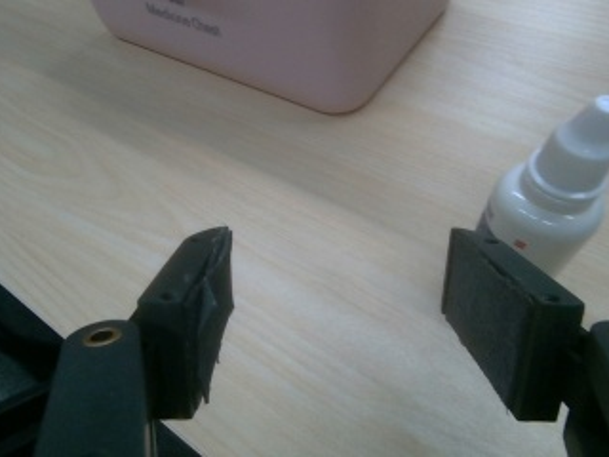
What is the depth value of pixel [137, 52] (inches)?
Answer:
Approximately 11.0 inches.
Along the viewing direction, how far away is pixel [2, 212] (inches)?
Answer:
About 8.2 inches from the camera.
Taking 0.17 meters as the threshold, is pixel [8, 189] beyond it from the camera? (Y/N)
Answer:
Y.
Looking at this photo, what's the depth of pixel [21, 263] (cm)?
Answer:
19.0 centimeters or so.
